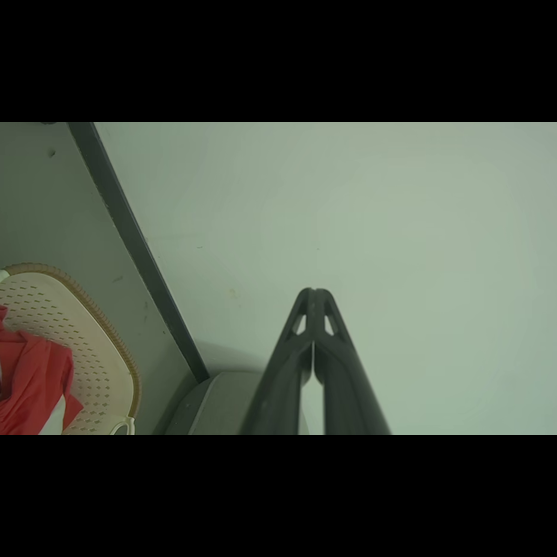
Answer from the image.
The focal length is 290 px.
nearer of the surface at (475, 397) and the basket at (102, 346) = The basket at (102, 346)
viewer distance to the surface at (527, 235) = 50cm
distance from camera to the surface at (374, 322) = 68cm
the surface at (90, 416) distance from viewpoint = 48cm
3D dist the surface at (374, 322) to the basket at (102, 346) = 54cm
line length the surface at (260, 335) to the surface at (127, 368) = 35cm
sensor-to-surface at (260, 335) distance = 77cm
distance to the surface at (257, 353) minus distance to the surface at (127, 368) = 32cm
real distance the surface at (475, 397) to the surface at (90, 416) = 91cm
